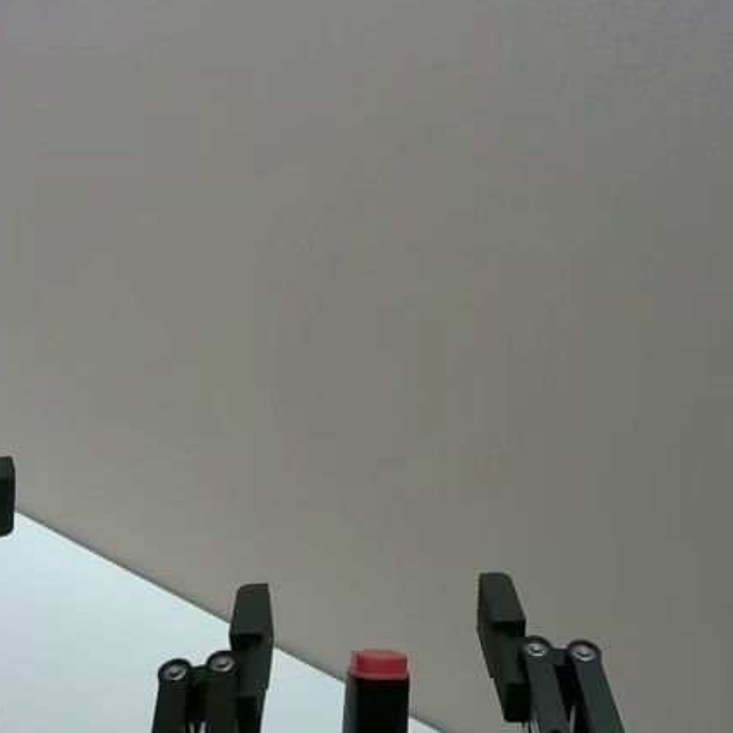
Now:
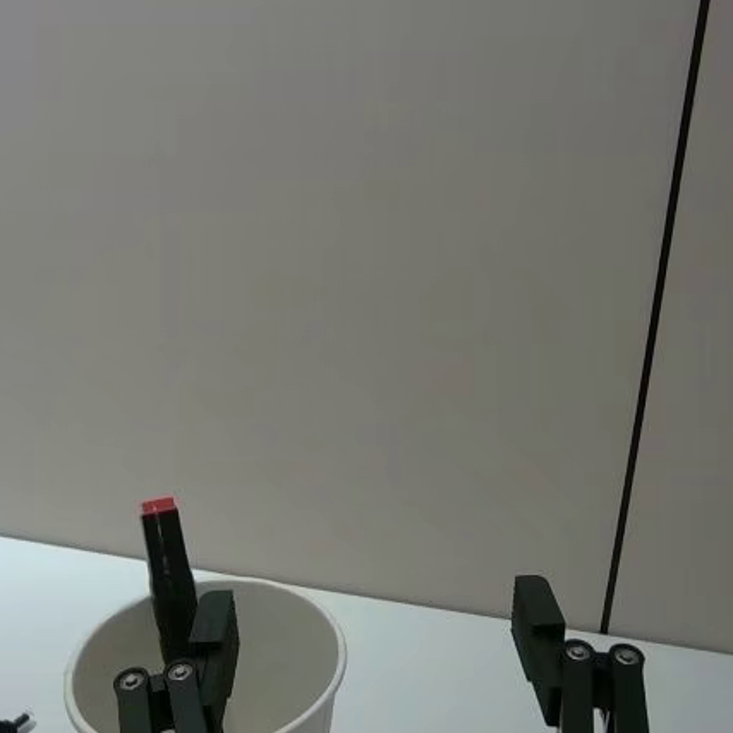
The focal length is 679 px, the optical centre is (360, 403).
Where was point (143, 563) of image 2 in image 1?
[223, 628]
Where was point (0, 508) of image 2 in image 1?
[77, 509]
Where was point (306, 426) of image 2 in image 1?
[487, 537]
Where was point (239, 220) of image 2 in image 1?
[492, 266]
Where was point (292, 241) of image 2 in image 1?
[553, 309]
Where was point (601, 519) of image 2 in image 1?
out of view
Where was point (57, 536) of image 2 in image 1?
[131, 561]
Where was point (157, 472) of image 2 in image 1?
[276, 530]
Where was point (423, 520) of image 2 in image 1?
hidden
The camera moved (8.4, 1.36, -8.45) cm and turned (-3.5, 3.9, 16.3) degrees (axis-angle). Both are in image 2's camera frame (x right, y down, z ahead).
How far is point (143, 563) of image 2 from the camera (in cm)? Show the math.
Match in image 1: (223, 628)
Lens distortion: small
Without the rotation = (223, 628) rotated by (3.5, -3.9, -16.3) degrees = (241, 621)
Shift in x = 241 - 143 = 98 px
Pixels from centre = 241 - 360 = -119 px
Depth = (focal length * move right - pixels from centre * move ahead) / shift = (679 * 8.4 - (-119) * (-8.45)) / 98 = (5703.6 - 1005.55) / 98 = 4698.05 / 98 = 47.9 cm
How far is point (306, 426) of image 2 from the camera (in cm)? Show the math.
Match in image 1: (487, 537)
Lens distortion: small
Without the rotation = (487, 537) rotated by (3.5, -3.9, -16.3) degrees = (465, 460)
Shift in x = 465 - 306 = 159 px
Pixels from centre = 465 - 360 = 105 px
Depth = (focal length * move right - pixels from centre * move ahead) / shift = (679 * 8.4 - 105 * (-8.45)) / 159 = (5703.6 - (-887.25)) / 159 = 6590.85 / 159 = 41.5 cm
